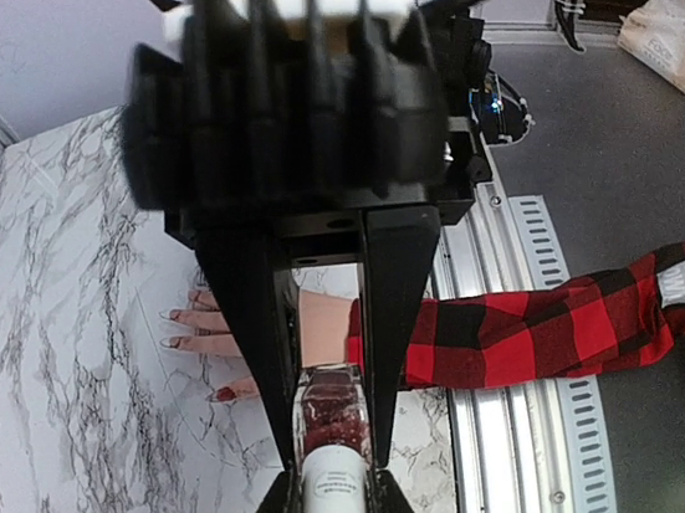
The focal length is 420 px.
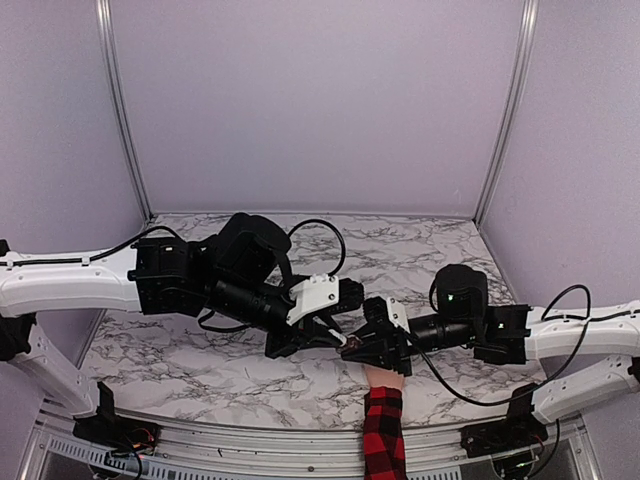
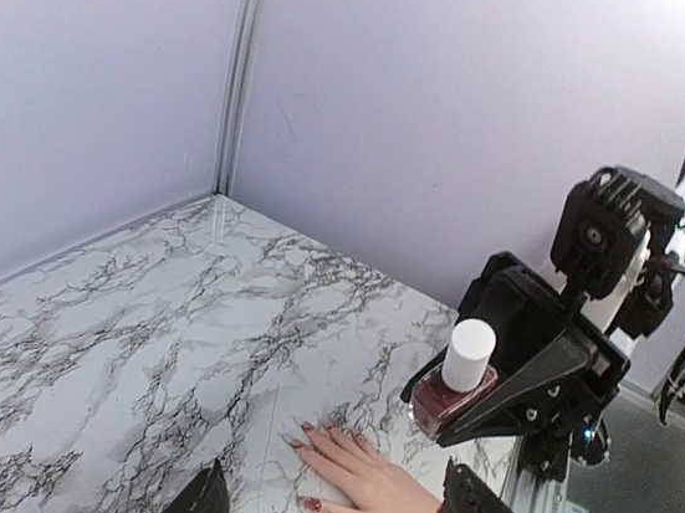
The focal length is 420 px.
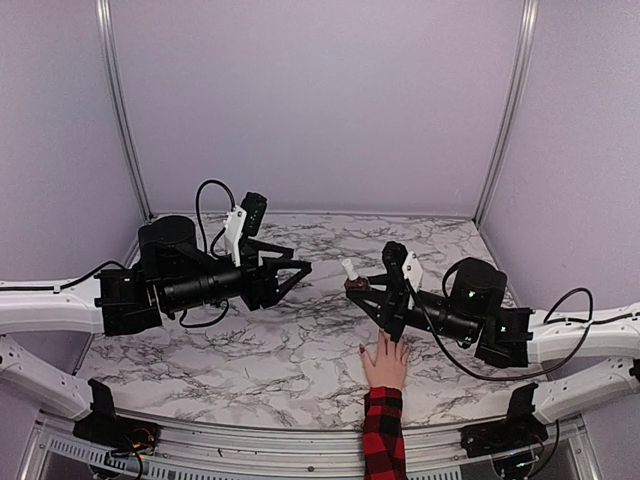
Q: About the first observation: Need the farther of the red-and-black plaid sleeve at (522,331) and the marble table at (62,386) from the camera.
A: the marble table
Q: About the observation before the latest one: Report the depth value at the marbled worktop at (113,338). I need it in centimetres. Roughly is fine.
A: about 47 centimetres
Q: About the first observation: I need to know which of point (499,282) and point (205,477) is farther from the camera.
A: point (499,282)
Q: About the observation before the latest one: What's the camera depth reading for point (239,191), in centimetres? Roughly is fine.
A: about 92 centimetres
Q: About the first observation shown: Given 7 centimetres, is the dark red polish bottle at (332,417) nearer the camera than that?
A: no
